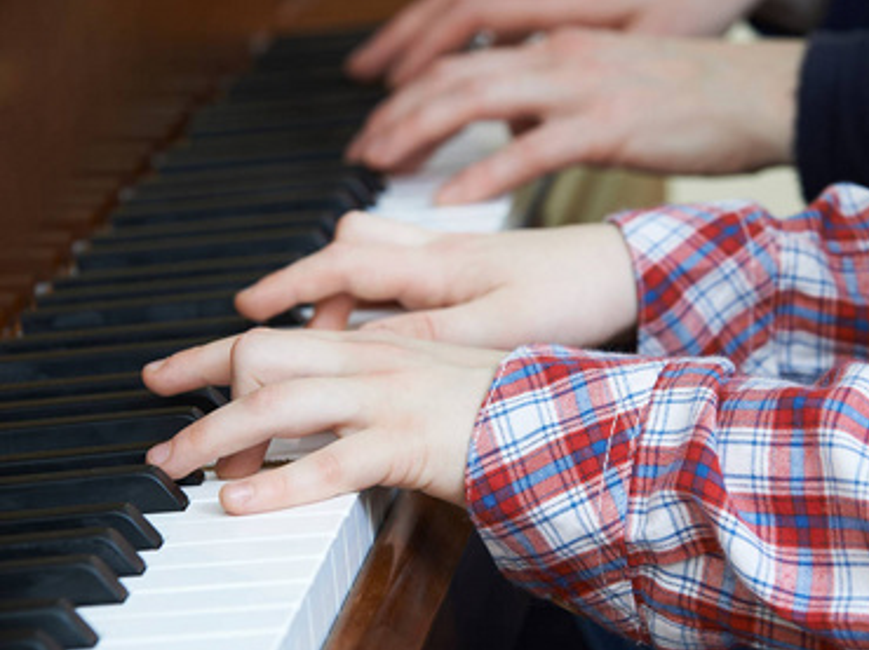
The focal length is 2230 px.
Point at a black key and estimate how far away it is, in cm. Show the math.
Position in the image: (205, 249)
Edge pixels: (78, 261), (327, 238)
Size in pixels = sqrt((327 - 78)^2 + (261 - 238)^2) = 250 px
True size: about 9.3 cm
Depth = focal length * true size / size in pixels = 2230 * 9.3 / 250 = 83.0 cm
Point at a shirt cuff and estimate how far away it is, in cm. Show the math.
Position in the image: (562, 477)
Edge pixels: (555, 348), (569, 606)
Size in pixels = sqrt((569 - 555)^2 + (606 - 348)^2) = 258 px
True size: about 7.8 cm
Depth = focal length * true size / size in pixels = 2230 * 7.8 / 258 = 67.4 cm
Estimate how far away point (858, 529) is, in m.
0.650
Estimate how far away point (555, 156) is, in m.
0.913
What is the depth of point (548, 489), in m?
0.673
